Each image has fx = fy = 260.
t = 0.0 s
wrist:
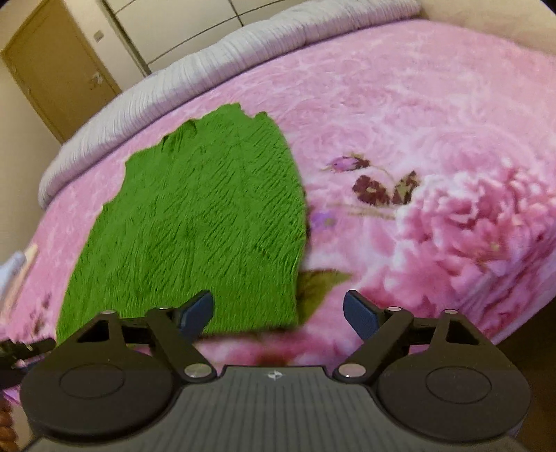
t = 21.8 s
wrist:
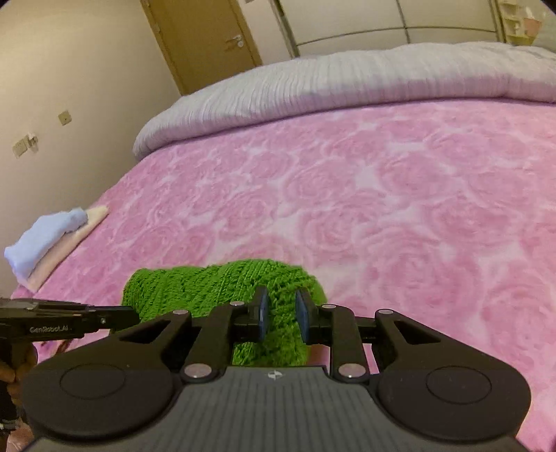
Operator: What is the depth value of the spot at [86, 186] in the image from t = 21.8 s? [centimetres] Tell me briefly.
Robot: About 142.1 cm from the camera.
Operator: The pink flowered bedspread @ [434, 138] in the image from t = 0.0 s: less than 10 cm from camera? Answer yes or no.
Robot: no
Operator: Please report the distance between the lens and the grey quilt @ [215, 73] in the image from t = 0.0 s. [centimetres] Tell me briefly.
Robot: Approximately 77.0 cm.
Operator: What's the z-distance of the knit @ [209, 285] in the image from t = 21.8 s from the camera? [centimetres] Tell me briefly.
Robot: 17.9 cm or so.
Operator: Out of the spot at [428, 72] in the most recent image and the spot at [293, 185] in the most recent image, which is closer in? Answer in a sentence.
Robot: The spot at [293, 185] in the most recent image is closest.
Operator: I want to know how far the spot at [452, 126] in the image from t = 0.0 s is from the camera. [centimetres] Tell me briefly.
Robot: Maybe 24.6 cm.
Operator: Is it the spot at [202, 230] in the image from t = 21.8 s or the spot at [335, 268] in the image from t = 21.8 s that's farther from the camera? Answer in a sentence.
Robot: The spot at [202, 230] in the image from t = 21.8 s is further.
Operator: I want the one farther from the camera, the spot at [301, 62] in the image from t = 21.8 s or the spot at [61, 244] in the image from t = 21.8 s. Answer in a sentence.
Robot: It's the spot at [301, 62] in the image from t = 21.8 s.
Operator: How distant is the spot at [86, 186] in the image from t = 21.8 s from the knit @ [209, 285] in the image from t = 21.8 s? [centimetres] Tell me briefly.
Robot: Best guess: 181.6 cm.
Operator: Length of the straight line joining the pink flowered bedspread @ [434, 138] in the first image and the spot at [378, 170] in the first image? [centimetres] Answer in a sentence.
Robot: My estimate is 9.0 cm.
